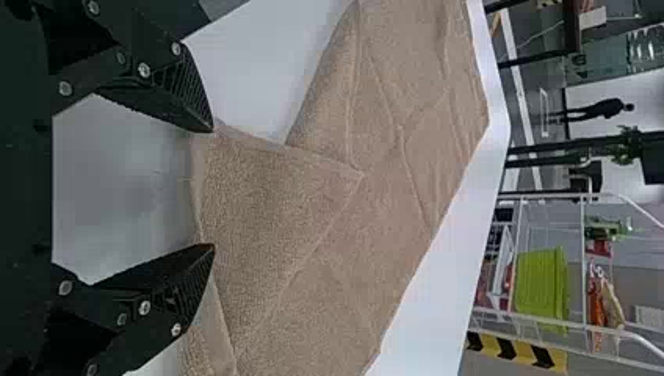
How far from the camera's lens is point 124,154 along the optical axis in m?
0.194

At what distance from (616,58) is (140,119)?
12.665 meters

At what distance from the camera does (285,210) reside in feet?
0.905

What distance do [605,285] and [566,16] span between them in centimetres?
122.3

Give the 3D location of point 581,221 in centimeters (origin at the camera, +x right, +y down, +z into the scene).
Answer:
(118.0, 16.9, 162.6)

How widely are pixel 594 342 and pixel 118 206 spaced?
183.5 cm

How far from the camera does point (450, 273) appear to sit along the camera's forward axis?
55.3 centimetres

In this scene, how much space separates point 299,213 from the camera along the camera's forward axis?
28.8 cm

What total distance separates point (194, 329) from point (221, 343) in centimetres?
2.3

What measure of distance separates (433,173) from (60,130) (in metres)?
0.449

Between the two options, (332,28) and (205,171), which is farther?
(332,28)

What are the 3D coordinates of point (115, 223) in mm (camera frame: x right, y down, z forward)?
(-124, 20, 188)

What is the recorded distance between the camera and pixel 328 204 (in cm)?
31.6

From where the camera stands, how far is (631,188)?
737.4cm

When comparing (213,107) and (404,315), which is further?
(404,315)

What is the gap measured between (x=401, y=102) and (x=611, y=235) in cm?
176.3

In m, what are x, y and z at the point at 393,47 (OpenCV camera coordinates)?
(0.074, -0.181, 0.442)

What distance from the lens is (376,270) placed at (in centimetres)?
37.8

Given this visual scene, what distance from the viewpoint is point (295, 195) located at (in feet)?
0.933

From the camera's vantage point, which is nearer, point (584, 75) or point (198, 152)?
point (198, 152)

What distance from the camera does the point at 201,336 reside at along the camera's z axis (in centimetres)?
21.5

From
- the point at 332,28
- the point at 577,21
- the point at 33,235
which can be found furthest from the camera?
the point at 577,21

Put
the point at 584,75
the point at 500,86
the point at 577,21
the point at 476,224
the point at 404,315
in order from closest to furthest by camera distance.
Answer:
the point at 404,315, the point at 476,224, the point at 500,86, the point at 577,21, the point at 584,75
